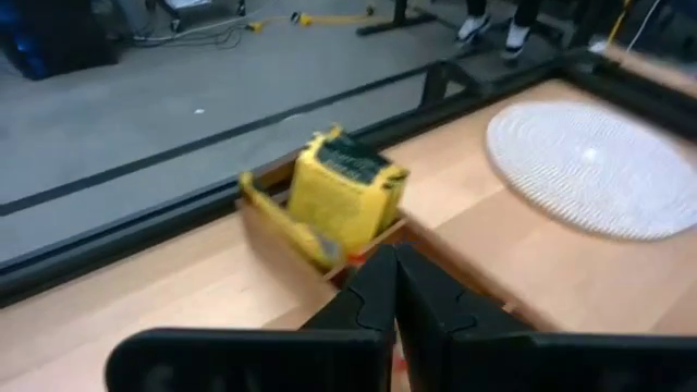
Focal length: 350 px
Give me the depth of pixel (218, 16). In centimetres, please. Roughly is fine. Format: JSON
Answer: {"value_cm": 267}
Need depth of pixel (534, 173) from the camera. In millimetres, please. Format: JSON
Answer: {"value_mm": 321}
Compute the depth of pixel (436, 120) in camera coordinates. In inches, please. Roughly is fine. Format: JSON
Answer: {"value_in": 14}
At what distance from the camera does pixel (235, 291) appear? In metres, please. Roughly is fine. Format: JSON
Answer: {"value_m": 0.24}
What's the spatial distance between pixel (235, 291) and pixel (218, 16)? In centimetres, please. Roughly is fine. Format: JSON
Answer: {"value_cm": 298}
